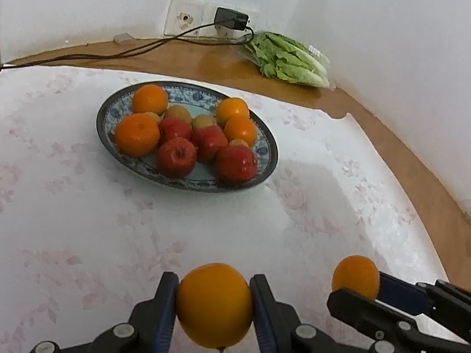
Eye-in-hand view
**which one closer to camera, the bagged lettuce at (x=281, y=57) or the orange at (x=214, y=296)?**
It looks like the orange is nearer.

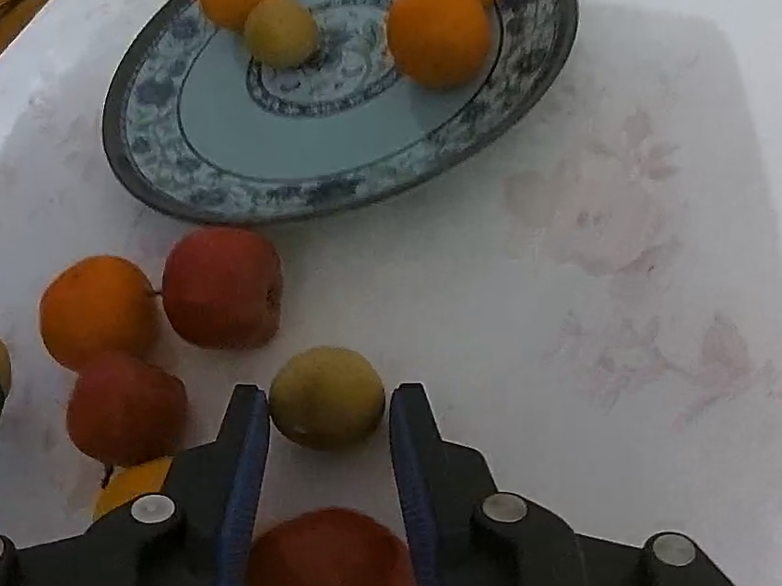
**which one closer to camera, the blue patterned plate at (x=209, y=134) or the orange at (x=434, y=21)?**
It looks like the orange is nearer.

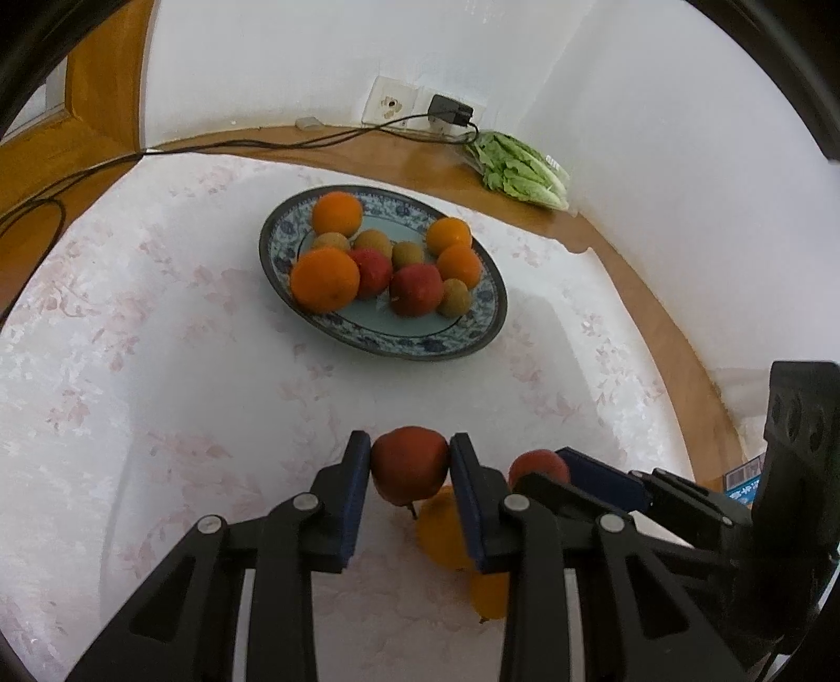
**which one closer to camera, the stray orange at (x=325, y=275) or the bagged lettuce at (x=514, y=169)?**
It looks like the stray orange is nearer.

